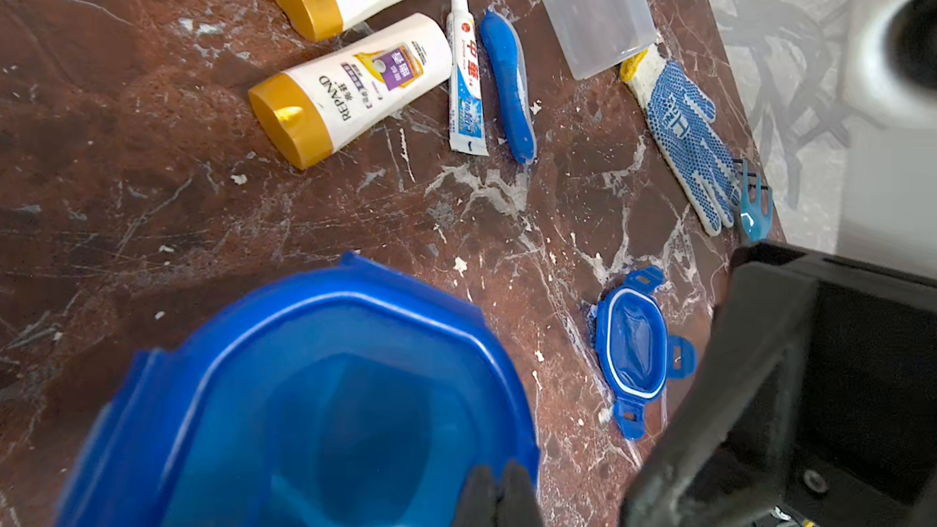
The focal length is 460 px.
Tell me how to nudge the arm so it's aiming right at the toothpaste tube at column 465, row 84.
Left by 19 mm; up by 31 mm.
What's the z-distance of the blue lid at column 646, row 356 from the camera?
About 376 mm.
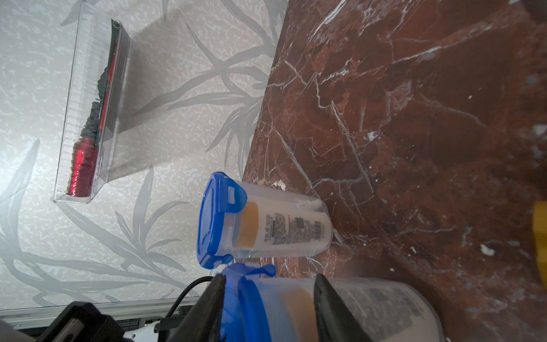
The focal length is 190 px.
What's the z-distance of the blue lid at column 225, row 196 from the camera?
About 171 mm.
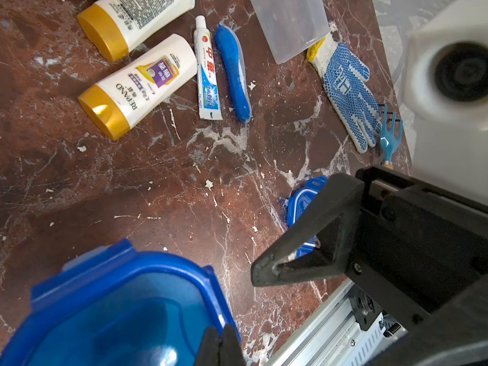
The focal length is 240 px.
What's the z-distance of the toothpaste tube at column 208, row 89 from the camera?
About 266 mm.
